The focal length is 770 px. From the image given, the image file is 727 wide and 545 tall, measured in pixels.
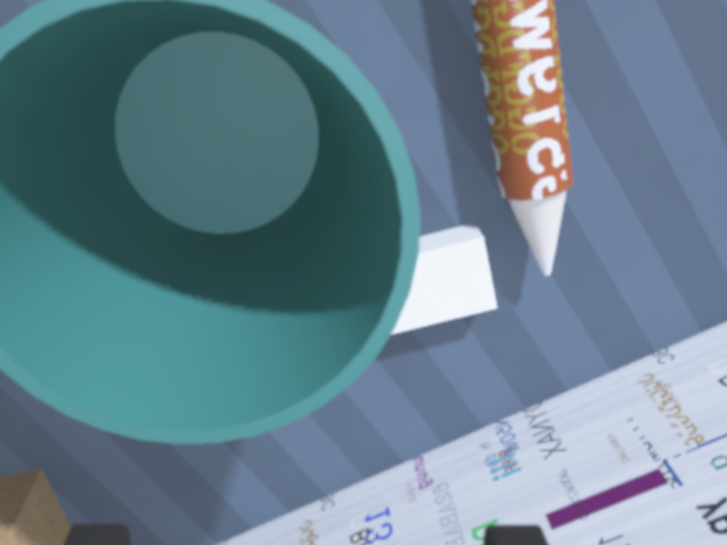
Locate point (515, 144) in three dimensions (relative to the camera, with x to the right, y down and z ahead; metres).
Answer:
(0.035, -0.030, 0.184)

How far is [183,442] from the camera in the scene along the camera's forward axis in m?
0.139

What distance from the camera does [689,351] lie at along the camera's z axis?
8.73 inches

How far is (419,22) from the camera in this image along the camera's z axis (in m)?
0.187

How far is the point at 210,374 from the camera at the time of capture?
15.2 cm

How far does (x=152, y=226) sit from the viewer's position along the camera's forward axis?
0.190 metres

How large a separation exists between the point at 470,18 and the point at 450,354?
92mm

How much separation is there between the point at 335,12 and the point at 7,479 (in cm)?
16.7

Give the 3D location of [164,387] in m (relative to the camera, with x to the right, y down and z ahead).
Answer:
(-0.039, 0.023, 0.147)

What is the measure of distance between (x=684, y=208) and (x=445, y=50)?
0.078 meters

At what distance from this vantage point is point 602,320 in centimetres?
22.3

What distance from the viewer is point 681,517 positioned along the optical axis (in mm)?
176

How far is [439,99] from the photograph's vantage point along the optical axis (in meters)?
0.194
